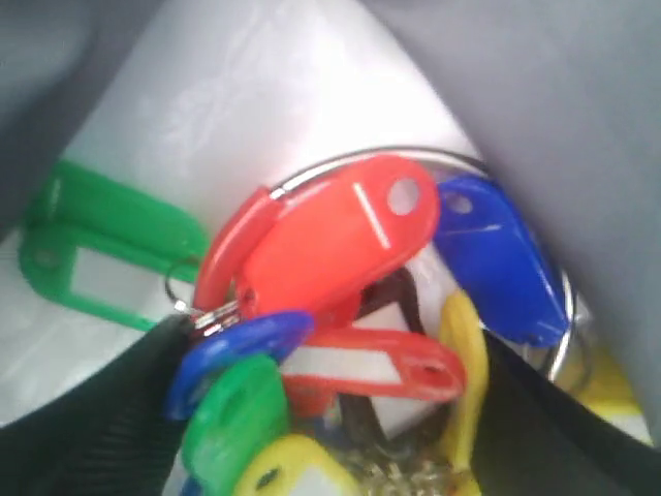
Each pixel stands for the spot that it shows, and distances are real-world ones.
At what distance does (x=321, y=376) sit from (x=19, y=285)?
0.264ft

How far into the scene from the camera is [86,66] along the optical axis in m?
0.11

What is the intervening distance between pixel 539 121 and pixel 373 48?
36 millimetres

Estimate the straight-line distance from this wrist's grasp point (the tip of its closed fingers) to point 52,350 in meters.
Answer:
0.07

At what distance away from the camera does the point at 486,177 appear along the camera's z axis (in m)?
0.11

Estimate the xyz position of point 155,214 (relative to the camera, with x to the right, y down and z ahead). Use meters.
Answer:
(-0.040, -0.003, 0.119)

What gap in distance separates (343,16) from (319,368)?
71 mm

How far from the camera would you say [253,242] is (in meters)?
0.10

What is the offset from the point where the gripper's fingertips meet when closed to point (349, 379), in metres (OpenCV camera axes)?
(0.004, -0.005, -0.030)

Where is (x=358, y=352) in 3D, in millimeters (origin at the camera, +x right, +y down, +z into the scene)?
(6, 24, 98)

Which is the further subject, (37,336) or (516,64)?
(37,336)

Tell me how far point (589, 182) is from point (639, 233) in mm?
14

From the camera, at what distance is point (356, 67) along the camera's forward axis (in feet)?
0.35

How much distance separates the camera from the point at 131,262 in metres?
0.12

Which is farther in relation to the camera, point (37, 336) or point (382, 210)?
point (37, 336)

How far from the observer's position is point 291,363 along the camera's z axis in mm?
97

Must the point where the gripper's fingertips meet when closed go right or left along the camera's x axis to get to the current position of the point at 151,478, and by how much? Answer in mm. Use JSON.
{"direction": "left", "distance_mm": 32}

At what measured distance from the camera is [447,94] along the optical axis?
10.8cm

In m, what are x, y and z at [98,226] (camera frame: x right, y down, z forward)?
(-0.054, 0.000, 0.120)

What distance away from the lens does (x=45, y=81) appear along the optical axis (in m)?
0.10

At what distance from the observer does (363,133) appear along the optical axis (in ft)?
0.37

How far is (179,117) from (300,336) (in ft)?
0.18

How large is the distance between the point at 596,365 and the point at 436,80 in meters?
0.08
